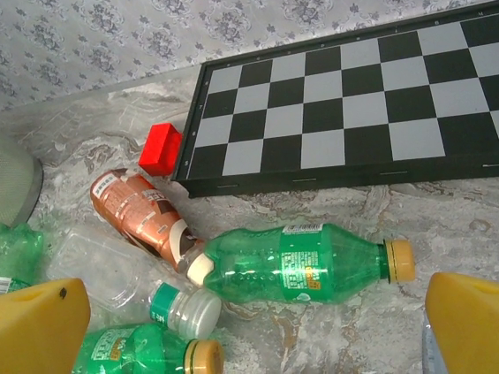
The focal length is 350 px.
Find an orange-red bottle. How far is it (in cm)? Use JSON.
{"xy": [138, 214], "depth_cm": 33.3}
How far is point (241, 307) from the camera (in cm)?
30.6
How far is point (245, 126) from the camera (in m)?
0.37
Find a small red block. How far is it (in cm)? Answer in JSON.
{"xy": [160, 149], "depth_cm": 41.2}
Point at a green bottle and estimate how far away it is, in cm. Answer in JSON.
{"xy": [297, 263], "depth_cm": 24.9}
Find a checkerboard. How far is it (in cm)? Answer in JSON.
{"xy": [368, 109], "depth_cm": 32.6}
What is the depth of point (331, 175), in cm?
31.7
